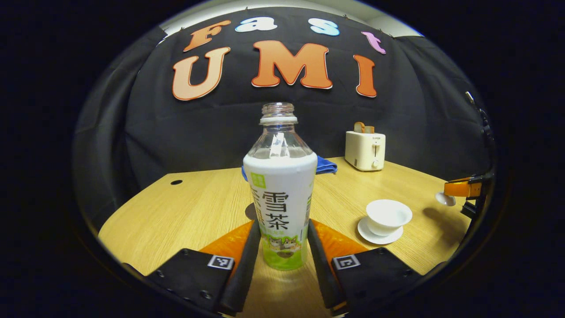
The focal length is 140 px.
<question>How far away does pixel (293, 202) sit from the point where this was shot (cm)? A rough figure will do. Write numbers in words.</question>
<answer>Ten centimetres.</answer>
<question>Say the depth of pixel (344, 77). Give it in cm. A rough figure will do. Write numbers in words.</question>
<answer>Fifty-eight centimetres.</answer>
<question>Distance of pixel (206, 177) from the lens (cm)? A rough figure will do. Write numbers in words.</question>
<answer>Fifty-four centimetres.</answer>
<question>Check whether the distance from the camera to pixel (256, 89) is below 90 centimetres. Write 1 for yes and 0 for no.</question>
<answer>1</answer>
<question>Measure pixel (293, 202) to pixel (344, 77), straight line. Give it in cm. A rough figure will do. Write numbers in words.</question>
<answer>Eighty centimetres.</answer>
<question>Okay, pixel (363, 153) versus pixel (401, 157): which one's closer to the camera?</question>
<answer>Pixel (363, 153).</answer>
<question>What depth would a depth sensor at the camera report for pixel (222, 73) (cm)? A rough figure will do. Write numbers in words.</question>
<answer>Forty-eight centimetres.</answer>
